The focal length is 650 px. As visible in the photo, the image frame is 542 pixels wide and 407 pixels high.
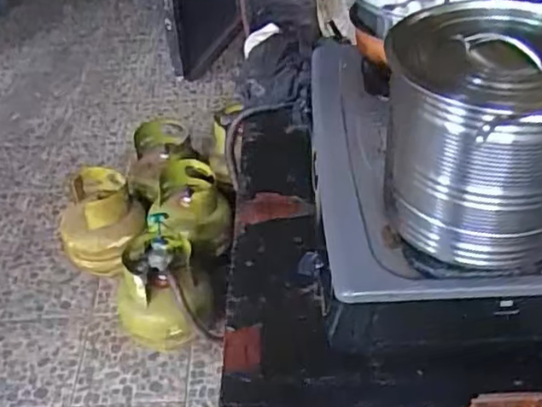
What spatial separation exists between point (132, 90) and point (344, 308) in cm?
215.5

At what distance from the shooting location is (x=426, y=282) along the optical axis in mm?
865

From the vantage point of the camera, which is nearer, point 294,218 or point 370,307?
point 370,307

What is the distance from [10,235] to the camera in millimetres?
2202

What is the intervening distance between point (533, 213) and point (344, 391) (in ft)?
1.280

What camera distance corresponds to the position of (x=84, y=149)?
101.04 inches

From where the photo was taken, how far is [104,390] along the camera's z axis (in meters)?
1.717

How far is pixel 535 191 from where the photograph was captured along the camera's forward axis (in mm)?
758

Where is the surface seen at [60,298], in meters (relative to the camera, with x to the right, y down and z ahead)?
(-0.633, 0.285, 1.983)

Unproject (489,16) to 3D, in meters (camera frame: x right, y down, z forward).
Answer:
(0.289, -0.247, 0.844)

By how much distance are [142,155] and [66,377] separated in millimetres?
791

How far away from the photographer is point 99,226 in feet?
6.409

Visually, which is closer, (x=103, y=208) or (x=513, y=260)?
(x=513, y=260)

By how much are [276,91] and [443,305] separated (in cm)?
71.7

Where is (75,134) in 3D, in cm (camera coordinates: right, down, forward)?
(-78.5, -27.9, 265.4)

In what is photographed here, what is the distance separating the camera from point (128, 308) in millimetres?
1732

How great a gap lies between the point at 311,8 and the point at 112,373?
1175mm

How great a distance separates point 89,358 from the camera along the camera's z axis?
1804 mm

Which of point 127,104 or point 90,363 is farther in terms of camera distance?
point 127,104

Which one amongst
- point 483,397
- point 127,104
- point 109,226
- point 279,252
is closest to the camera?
point 483,397

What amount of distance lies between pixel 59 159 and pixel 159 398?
47.76 inches

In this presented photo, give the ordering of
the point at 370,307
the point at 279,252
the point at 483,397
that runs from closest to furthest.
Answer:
the point at 483,397 → the point at 370,307 → the point at 279,252

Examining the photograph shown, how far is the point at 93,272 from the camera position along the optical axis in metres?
2.004
